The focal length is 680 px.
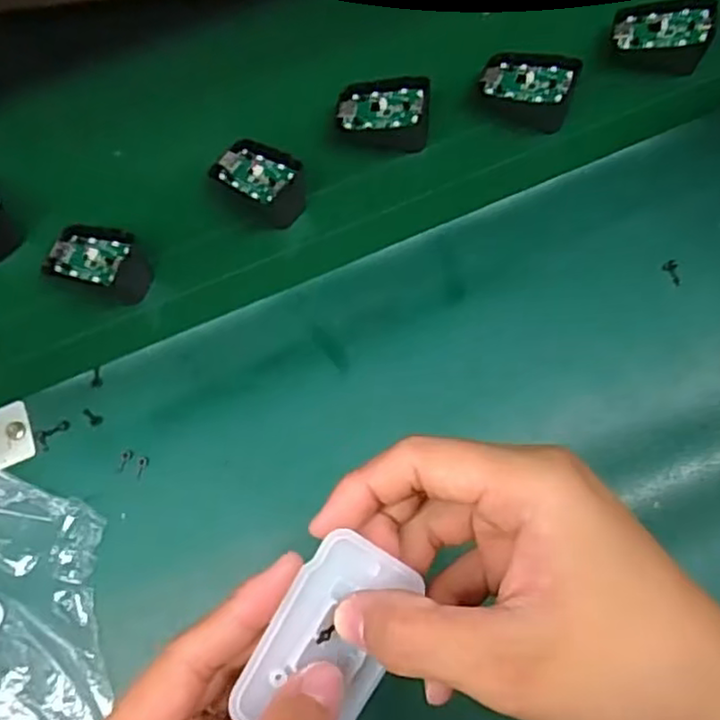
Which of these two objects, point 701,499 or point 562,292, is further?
point 562,292

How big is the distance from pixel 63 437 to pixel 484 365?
276mm

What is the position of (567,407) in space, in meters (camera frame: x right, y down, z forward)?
(0.132, 0.030, 0.432)

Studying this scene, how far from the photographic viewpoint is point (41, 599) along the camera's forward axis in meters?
0.407

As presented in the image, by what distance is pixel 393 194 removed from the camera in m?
0.493

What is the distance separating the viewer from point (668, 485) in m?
0.407

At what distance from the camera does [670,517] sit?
1.315ft

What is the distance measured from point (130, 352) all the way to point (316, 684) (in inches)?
11.89

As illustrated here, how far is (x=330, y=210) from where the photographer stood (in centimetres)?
49.4

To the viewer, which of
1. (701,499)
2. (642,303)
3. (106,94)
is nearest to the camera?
(701,499)

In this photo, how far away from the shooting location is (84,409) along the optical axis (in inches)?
17.56

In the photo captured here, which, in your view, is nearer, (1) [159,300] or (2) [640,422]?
(2) [640,422]

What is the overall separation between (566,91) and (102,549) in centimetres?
43.1

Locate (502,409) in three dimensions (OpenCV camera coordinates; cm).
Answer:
(9.0, 3.1, 43.3)

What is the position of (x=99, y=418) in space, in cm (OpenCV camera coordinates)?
(-16.9, 3.8, 44.3)

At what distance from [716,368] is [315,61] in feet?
1.267

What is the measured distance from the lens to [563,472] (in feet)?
0.676

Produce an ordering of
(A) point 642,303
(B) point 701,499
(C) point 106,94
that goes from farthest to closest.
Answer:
(C) point 106,94
(A) point 642,303
(B) point 701,499

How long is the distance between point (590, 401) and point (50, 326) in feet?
1.207

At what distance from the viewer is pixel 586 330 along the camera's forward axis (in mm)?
454

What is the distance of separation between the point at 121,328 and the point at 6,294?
0.091 m

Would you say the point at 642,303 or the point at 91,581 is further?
the point at 642,303

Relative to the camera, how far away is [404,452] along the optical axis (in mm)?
222
